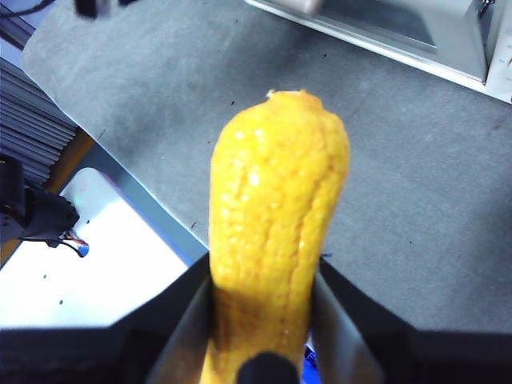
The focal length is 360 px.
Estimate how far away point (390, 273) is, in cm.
32.5
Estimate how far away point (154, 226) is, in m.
0.45
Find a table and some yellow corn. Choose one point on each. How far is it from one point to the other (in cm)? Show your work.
Table: pixel (399, 159), depth ≈ 35.1 cm
Yellow corn: pixel (276, 209), depth ≈ 9.1 cm
Offset in the image plane ≈ 13.4 cm
Depth offset = 35.1 − 9.1 = 26.0 cm
Total distance = √(offset in the image plane² + depth offset²) = √(13.4² + 26.0²) = 29.2 cm
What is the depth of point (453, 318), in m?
0.30
